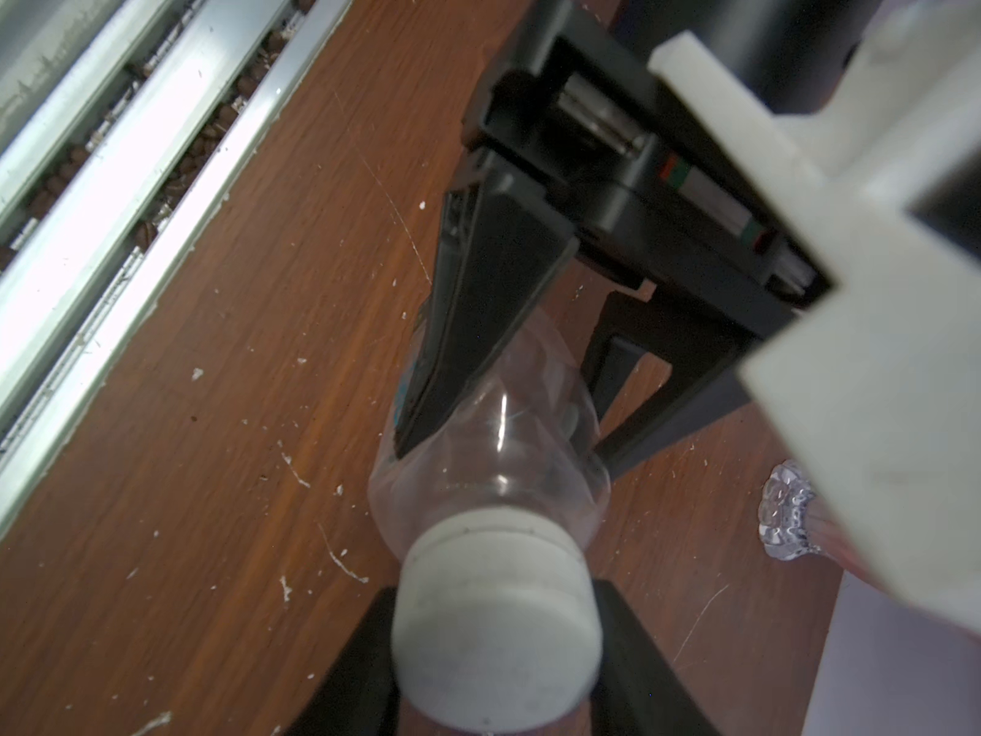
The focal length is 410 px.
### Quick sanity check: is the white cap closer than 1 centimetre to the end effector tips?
no

